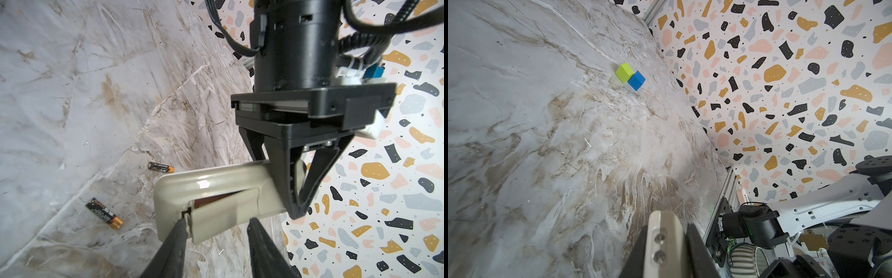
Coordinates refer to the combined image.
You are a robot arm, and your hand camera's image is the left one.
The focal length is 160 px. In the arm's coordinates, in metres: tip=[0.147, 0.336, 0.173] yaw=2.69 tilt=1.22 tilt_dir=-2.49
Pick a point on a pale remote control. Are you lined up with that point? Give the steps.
Pale remote control: at (216, 182)
Where the gripper would land if lowered vertically: (192, 227)
Error right in the image ≈ 0.006 m
Error up in the image ≈ 0.027 m
Image right, in the arm's axes = (cos(yaw), sin(yaw)) = (cos(2.69), sin(2.69)) = (-0.900, 0.436)
Image up, in the arm's axes = (-sin(yaw), cos(yaw)) = (-0.436, -0.900)
Move = error right × image right + error up × image up = 0.006 × (-0.900, 0.436) + 0.027 × (-0.436, -0.900) = (-0.017, -0.022) m
New position = tip + move = (0.147, 0.336) + (-0.017, -0.022) = (0.130, 0.314) m
Length of the move = √((-0.017)² + (-0.022)²) = 0.028 m
Lined up (within 0.02 m)? 0.028 ≥ 0.02, so no
